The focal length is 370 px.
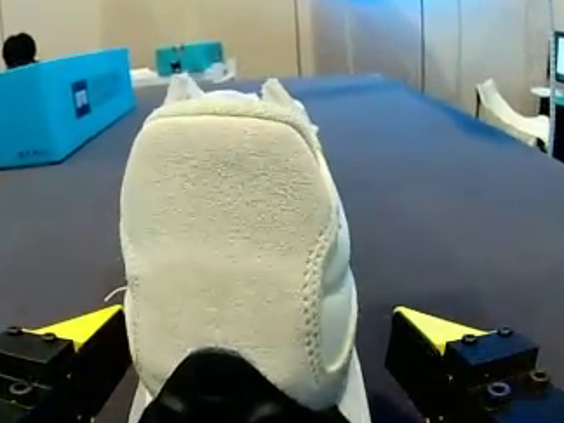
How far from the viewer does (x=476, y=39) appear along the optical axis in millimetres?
1911

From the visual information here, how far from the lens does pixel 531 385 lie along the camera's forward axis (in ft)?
0.198

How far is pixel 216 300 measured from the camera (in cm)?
7.0

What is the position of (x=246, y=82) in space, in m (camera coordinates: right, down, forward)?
(-0.098, -0.356, 0.974)

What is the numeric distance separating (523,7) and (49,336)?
2.739 m

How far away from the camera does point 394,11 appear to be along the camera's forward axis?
195.0cm

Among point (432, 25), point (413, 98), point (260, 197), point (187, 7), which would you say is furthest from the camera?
point (187, 7)

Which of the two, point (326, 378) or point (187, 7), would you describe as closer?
point (326, 378)

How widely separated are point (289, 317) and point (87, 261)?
0.211 m

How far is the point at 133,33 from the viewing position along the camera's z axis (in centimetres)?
228.3

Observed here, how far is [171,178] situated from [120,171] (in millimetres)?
365

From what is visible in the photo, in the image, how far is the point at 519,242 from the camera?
22.8cm

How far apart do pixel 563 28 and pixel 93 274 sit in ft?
9.749

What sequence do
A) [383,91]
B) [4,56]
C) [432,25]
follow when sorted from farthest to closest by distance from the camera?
[432,25]
[4,56]
[383,91]

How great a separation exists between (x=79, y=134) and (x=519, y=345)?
574 millimetres

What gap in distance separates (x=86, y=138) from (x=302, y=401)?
0.554 metres

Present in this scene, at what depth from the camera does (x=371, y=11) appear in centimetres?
199.1

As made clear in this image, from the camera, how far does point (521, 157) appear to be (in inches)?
14.87

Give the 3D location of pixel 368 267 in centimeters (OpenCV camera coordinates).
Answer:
(5.3, 3.5, 22.3)

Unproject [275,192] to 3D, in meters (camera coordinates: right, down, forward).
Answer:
(-0.001, -0.004, 0.070)

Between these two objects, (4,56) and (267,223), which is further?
(4,56)

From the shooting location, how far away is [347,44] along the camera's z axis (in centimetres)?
212.7
